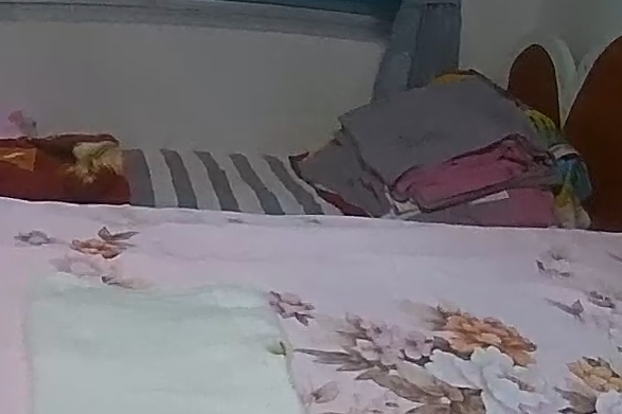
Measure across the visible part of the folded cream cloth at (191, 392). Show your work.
Actual size ≈ 17.7 cm
Edge pixels: (29, 396), (297, 390)
Apparent size = √((297 − 29)² + (396 − 390)²) = 268 px
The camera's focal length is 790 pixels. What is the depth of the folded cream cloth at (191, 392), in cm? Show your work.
Depth = focal length × actual size ÷ apparent size = 790 × 17.7 ÷ 268 = 52.2 cm
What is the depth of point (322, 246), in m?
0.869
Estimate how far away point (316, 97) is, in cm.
231.2
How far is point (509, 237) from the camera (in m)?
0.968
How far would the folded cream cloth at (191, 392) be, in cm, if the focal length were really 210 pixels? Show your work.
Depth = focal length × actual size ÷ apparent size = 210 × 17.7 ÷ 268 = 13.9 cm
